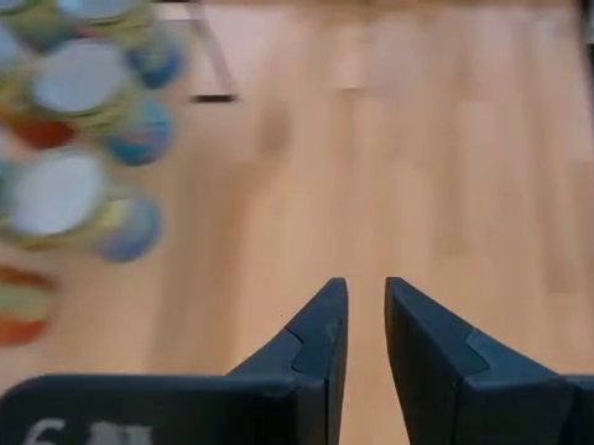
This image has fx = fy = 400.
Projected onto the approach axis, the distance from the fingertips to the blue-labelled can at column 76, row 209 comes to 7 inches.
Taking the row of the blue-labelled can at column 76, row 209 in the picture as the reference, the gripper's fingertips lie below it.
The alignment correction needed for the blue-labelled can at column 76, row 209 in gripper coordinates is 7 inches to the left and 1 inch down.
